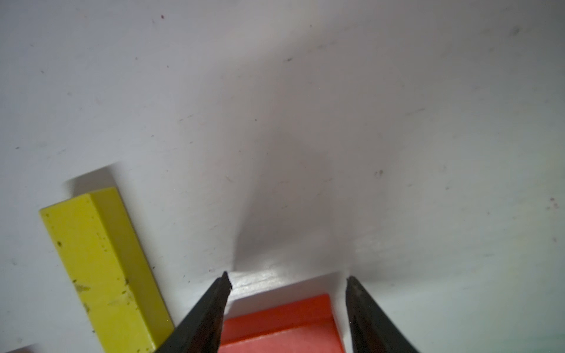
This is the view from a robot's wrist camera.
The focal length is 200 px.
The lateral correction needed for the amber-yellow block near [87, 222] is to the left.
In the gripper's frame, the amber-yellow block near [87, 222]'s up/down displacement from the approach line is 3.0 cm up.
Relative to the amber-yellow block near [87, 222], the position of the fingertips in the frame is lower.
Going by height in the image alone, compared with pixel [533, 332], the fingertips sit higher.
